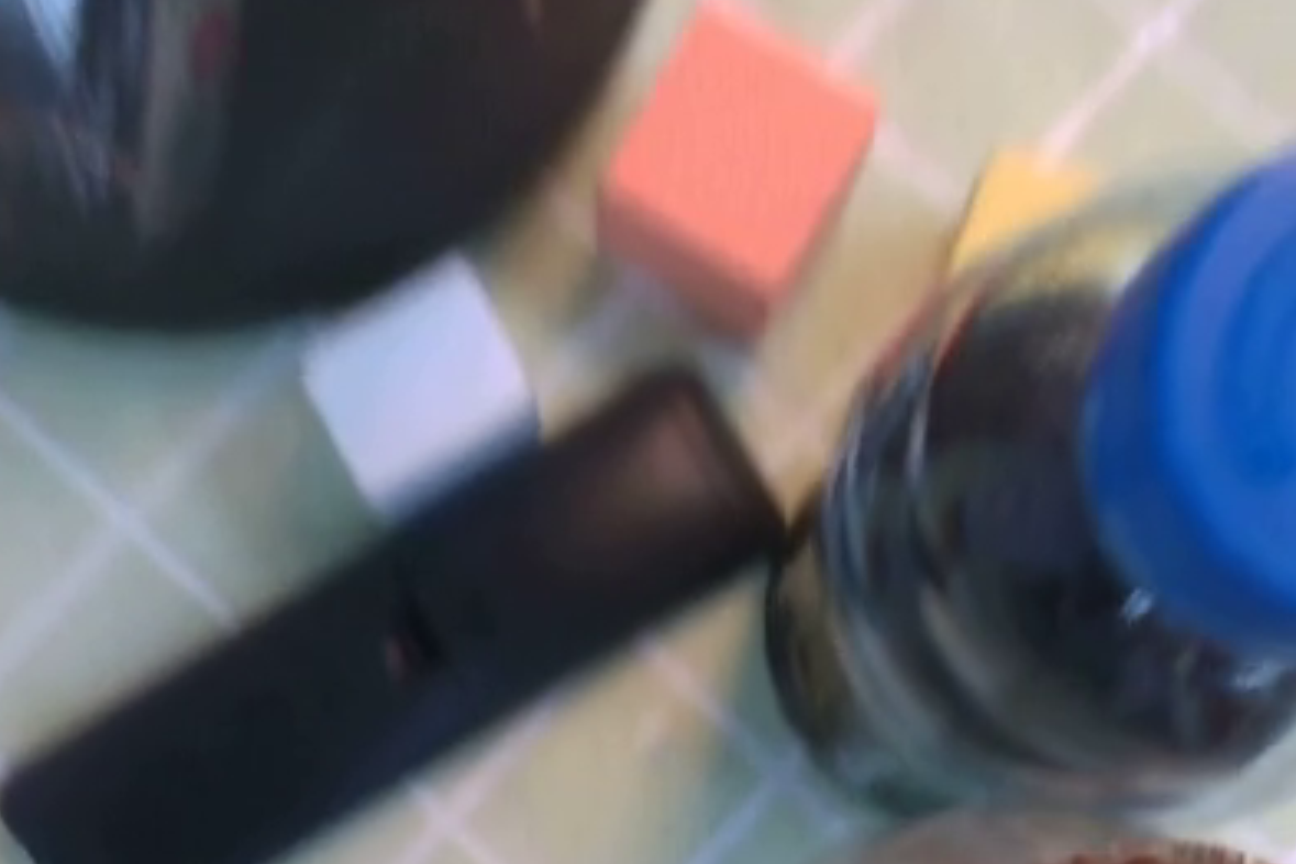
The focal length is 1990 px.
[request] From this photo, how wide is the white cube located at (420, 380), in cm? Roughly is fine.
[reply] About 3 cm.
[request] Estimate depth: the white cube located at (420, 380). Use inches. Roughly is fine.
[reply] About 13 in.
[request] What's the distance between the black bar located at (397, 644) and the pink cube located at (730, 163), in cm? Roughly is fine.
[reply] About 10 cm.
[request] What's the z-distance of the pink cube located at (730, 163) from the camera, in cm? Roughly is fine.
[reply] About 33 cm.
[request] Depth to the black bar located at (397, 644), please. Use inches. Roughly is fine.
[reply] About 14 in.
